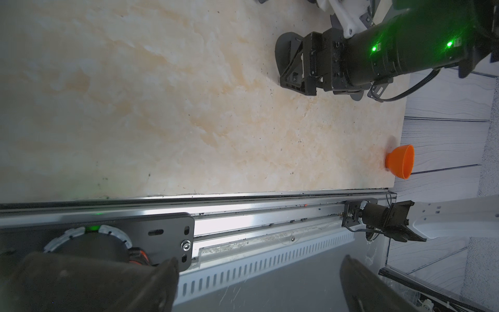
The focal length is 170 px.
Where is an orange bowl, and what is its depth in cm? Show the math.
Location: (399, 161)
Edges: (397, 176), (402, 146)
Apparent size = √((402 - 397)² + (176 - 146)²) = 30 px
Actual size ≈ 9.6 cm
Distance from the camera = focal length · actual size / apparent size = 170 · 9.6 / 30 = 54.4 cm
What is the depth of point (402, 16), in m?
0.167
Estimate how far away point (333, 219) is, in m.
0.447
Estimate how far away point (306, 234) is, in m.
0.386
